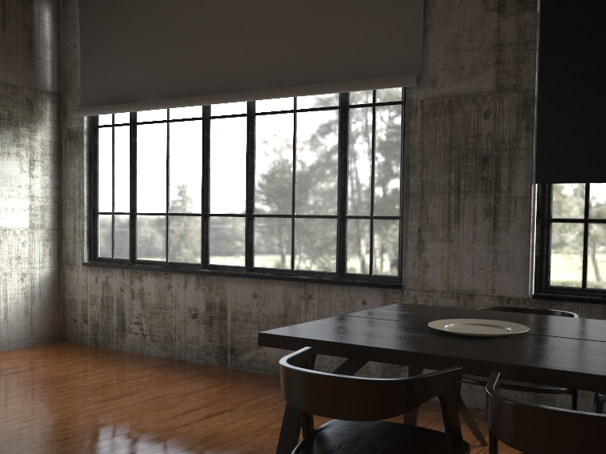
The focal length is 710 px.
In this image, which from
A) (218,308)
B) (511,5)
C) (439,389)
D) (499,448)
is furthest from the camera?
(218,308)

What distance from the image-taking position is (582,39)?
538cm

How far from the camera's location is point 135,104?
26.0 ft

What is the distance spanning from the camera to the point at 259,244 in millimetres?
7273

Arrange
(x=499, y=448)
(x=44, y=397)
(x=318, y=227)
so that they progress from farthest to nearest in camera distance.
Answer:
1. (x=318, y=227)
2. (x=44, y=397)
3. (x=499, y=448)

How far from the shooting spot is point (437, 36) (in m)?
6.04

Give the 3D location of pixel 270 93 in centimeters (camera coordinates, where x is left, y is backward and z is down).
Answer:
(31, -687, -129)

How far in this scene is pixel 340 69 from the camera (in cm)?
654

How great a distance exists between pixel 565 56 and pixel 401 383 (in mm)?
3827

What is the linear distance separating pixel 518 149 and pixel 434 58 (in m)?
1.10

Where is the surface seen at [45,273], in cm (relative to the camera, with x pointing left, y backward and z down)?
(310, -869, 57)

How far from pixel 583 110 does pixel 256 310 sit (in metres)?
3.63

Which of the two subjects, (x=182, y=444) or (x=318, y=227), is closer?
(x=182, y=444)

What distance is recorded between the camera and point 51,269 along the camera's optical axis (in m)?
8.75

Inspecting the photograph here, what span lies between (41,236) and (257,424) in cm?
452

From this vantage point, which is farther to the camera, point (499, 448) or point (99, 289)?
point (99, 289)

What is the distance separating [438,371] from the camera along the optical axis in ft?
8.98

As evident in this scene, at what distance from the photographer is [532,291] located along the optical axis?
566 centimetres

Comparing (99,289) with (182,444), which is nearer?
(182,444)

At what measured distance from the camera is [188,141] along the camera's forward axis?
25.7 feet

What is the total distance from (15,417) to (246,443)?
1939mm

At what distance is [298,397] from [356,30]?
4.45 meters

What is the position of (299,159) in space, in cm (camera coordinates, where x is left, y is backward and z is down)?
(3, -698, -66)
